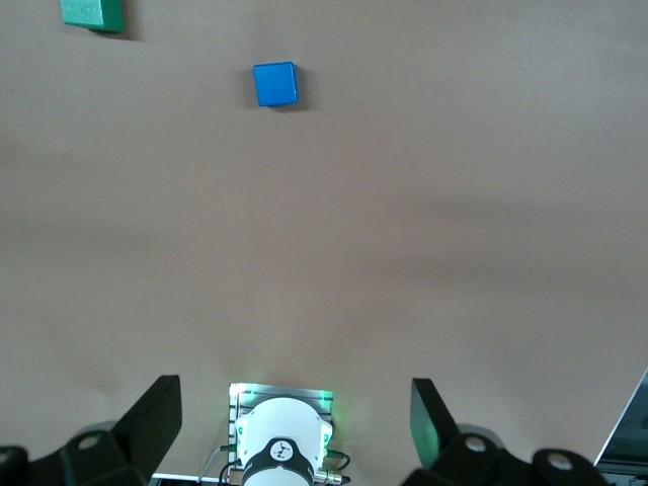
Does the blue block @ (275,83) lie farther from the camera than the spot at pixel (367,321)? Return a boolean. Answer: False
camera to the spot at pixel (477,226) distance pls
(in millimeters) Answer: 614 millimeters
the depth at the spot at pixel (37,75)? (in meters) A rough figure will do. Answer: 0.53 meters
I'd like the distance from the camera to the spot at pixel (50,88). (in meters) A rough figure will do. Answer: 0.53 meters
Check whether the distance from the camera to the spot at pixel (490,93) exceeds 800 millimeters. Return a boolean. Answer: False
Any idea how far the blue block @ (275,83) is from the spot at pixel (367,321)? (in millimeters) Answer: 406 millimeters
